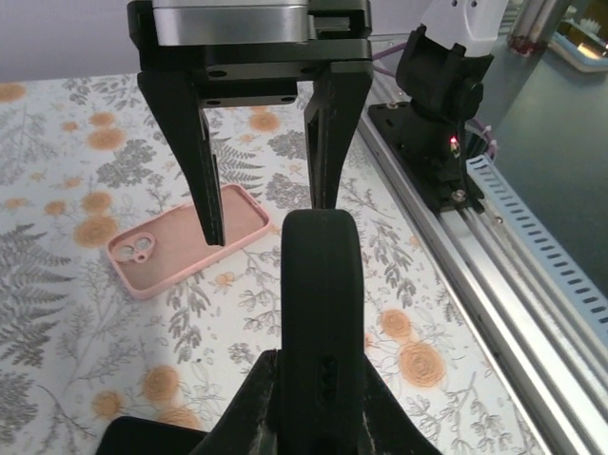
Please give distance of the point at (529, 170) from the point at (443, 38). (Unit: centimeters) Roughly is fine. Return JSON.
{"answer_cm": 23}
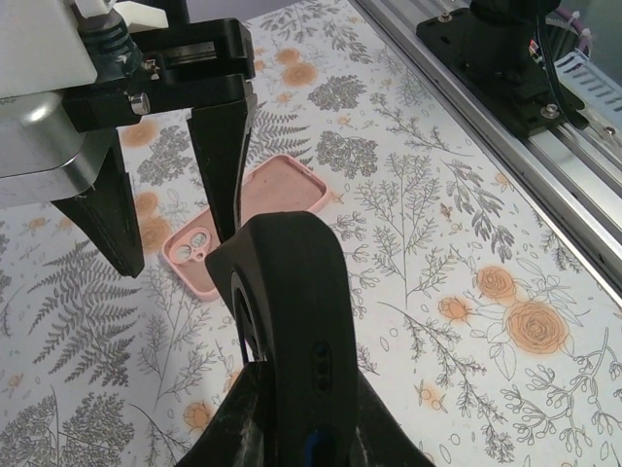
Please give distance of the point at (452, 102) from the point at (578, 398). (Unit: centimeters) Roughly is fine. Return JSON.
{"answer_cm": 29}
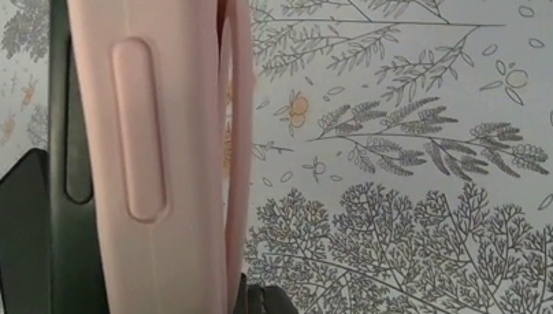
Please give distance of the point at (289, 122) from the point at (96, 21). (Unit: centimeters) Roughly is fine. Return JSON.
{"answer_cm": 27}
